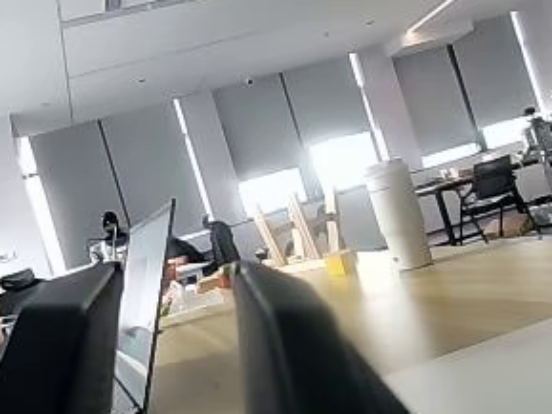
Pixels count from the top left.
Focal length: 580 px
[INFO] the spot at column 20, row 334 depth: 2.5 in
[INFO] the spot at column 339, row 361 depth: 2.7 in
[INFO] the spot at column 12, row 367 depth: 2.4 in
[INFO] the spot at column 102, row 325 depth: 2.9 in
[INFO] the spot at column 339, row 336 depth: 2.9 in
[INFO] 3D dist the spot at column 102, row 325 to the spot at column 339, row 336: 1.2 in
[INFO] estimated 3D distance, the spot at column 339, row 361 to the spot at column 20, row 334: 1.5 in
